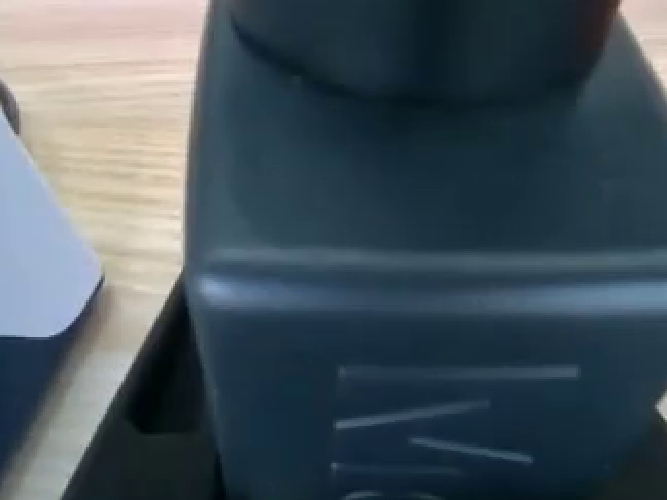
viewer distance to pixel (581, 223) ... 0.051 metres.
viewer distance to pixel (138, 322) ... 0.175 metres.
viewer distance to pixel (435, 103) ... 0.057 metres.
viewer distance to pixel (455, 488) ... 0.069 metres.
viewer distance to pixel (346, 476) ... 0.068 metres.
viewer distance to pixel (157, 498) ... 0.073 metres.
